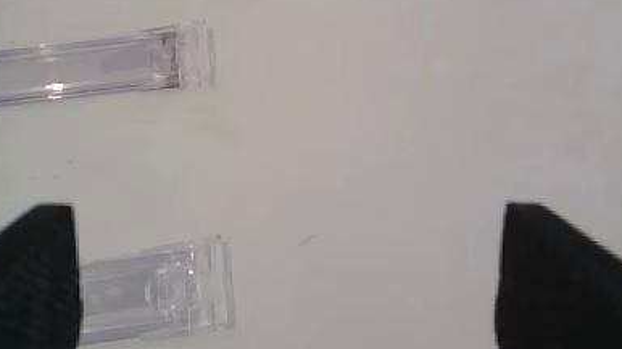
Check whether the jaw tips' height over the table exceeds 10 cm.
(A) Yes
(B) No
(A)
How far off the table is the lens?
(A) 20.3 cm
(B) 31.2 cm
(B)
